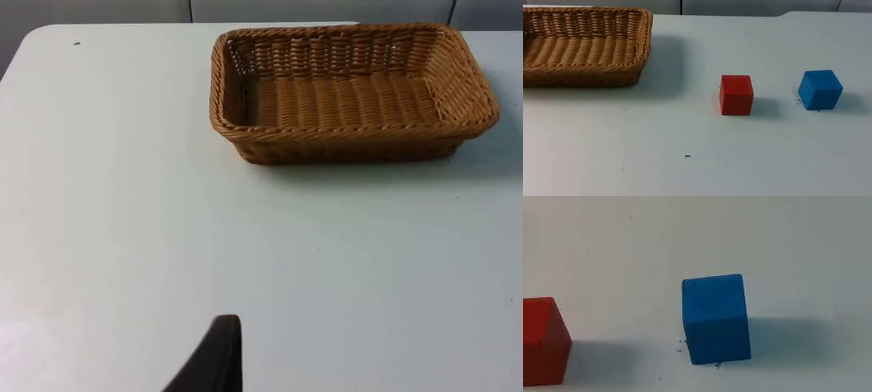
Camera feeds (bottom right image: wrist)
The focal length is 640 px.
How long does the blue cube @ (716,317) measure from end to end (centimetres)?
about 6.9 centimetres
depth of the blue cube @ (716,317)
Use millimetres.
about 485 millimetres
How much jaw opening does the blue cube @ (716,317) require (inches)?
about 1.9 inches
